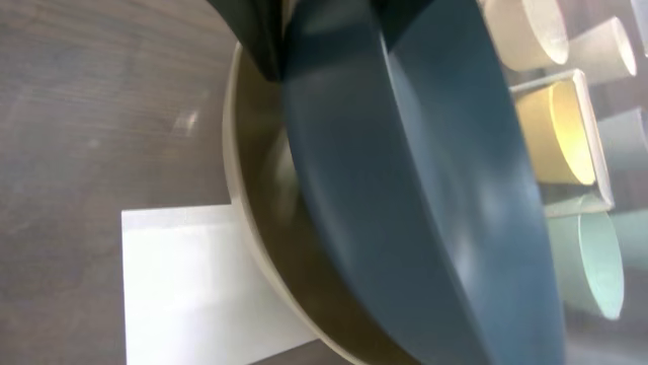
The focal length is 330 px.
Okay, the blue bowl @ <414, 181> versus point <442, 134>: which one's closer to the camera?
blue bowl @ <414, 181>

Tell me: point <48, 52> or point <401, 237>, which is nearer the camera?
point <401, 237>

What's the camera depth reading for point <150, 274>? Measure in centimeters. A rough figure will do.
13

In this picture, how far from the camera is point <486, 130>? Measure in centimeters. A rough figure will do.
18

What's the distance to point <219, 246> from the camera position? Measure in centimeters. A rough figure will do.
15

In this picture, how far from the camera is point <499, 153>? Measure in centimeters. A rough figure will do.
18

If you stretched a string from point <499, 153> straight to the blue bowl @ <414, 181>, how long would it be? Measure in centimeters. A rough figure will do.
14

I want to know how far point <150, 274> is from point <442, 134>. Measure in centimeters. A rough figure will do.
15

